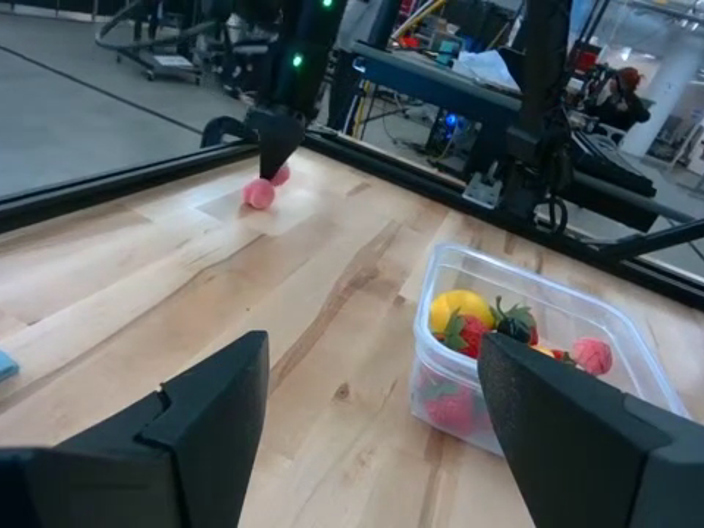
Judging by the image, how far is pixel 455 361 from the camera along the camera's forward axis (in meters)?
0.272

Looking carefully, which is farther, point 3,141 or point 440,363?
point 3,141

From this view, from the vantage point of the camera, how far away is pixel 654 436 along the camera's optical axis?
0.204ft

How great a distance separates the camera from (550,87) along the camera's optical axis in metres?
0.631

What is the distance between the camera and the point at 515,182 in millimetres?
724

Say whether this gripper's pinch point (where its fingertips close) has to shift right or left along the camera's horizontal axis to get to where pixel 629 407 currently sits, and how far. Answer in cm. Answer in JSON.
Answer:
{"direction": "right", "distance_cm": 3.5}

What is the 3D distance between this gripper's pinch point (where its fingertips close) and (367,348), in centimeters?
27.7

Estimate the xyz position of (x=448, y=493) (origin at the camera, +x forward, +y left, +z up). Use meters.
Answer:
(0.281, -0.057, -0.136)

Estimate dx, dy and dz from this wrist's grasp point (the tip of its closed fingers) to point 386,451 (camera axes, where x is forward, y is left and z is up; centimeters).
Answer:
(18.5, -1.6, -9.6)

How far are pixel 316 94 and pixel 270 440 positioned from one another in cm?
34.4

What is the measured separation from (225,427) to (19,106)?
10.155 feet

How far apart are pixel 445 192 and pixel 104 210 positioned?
0.521 meters

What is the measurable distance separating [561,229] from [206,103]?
3.255m

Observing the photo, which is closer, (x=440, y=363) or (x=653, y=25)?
(x=440, y=363)

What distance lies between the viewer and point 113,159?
7.399 ft

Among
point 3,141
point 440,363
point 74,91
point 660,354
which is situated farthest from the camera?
point 74,91

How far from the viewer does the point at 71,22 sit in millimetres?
4486

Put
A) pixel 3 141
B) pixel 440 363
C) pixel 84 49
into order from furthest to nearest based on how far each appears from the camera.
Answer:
pixel 84 49, pixel 3 141, pixel 440 363

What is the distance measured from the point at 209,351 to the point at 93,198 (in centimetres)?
23.0

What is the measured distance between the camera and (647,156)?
4.151m

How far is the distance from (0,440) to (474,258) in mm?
352

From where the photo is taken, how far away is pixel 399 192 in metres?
0.770

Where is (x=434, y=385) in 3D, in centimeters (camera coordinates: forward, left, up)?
(29.7, -5.1, -7.5)

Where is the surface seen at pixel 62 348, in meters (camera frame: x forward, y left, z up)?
(0.284, 0.180, -0.052)

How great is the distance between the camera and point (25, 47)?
338.7cm

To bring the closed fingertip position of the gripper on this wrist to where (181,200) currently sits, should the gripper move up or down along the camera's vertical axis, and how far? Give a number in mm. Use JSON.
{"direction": "up", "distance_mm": 90}

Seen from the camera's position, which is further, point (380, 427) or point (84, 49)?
point (84, 49)
